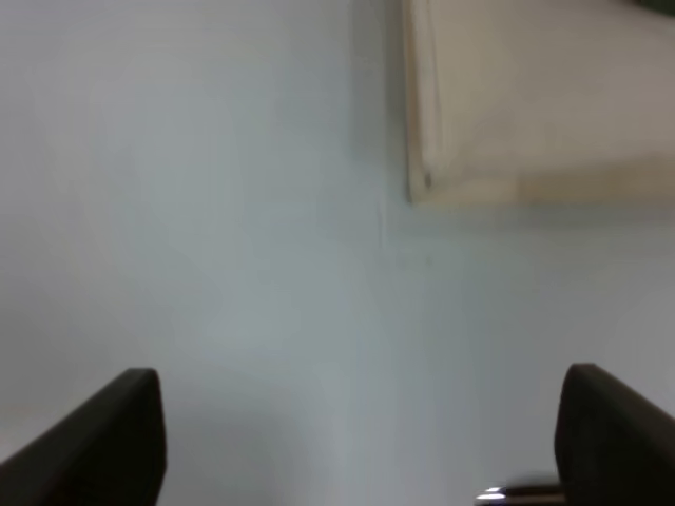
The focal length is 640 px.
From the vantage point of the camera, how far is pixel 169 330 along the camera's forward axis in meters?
0.360

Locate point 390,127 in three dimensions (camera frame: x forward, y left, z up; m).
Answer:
(0.373, -0.028, 0.076)

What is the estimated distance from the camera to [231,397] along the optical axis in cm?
35.9

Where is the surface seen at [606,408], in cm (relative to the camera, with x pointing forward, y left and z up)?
(10.3, -4.2, -2.4)

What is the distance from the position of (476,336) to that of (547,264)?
0.194 ft

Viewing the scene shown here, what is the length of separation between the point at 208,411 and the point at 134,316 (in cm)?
6.7

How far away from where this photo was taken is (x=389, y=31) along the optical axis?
377 mm

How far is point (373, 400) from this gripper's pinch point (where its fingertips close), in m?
0.244

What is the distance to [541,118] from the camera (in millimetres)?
325

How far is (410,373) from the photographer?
0.363 meters

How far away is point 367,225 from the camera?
14.48 inches

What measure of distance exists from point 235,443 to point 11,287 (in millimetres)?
152

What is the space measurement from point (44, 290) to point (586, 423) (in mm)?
325

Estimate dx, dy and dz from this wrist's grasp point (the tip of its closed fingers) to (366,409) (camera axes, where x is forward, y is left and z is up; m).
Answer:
(0.238, -0.010, -0.056)

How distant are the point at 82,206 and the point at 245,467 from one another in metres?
0.173

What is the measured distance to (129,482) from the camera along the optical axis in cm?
10.7

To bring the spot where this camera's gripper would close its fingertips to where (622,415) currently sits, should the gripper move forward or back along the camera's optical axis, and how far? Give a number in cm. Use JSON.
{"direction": "back", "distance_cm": 2.4}

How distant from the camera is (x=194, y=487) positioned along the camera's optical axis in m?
0.356

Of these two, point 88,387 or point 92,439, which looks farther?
point 88,387

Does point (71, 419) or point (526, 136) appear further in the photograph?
point (526, 136)

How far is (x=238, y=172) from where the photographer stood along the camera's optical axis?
1.206ft

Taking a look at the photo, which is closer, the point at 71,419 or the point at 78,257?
the point at 71,419

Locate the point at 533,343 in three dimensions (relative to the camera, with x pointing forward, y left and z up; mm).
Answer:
(367, -108, -49)

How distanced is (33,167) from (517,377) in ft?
0.980

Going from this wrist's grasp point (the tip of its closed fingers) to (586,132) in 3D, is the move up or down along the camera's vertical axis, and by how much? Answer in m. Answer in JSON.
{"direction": "up", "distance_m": 0.093}
